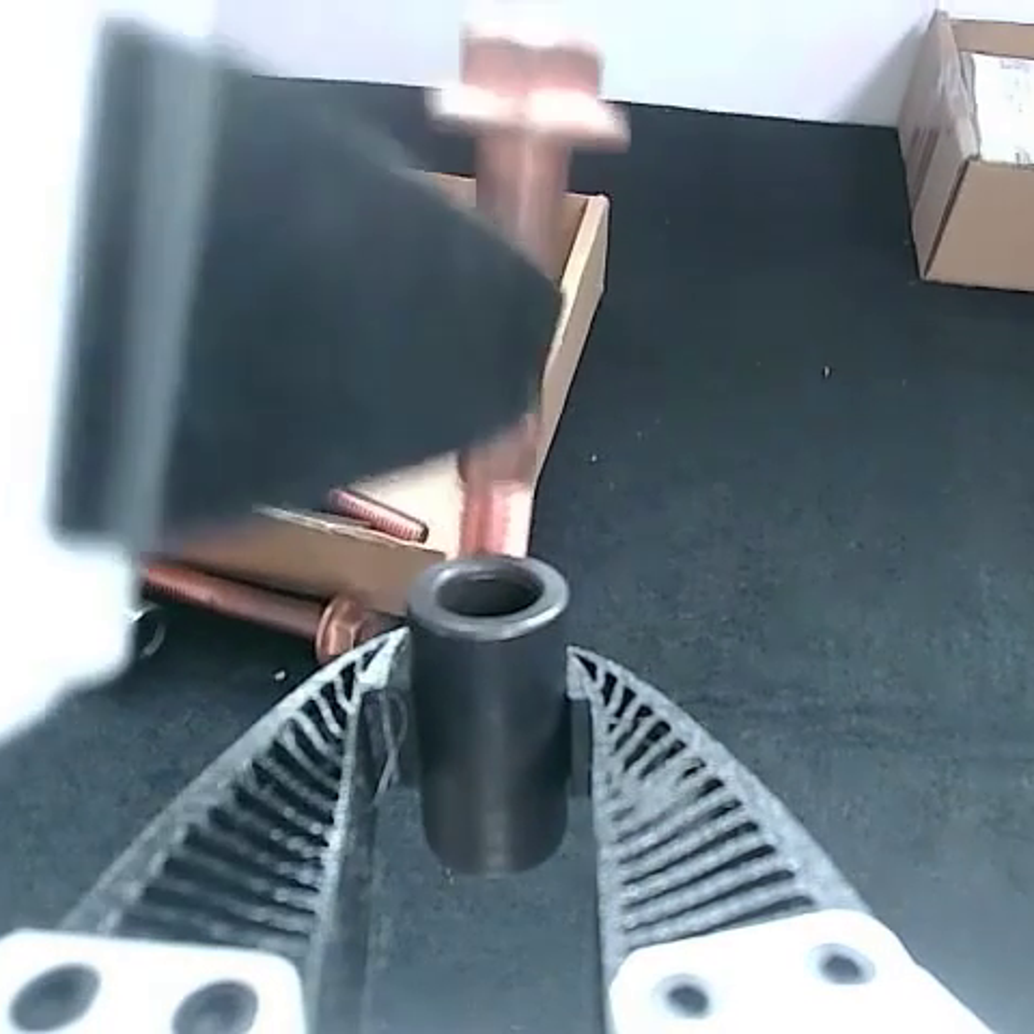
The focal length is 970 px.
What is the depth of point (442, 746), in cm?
12.0
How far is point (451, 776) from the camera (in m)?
0.12
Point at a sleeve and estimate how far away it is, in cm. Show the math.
Position in the image: (485, 714)
Opposite edges: (488, 556), (488, 873)
Apparent span = 873 - 556 = 317 px
Real span ~ 4.1 cm
Distance from the camera = focal length * real span / apparent span = 970 * 4.1 / 317 = 12.5 cm
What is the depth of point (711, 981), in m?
0.08
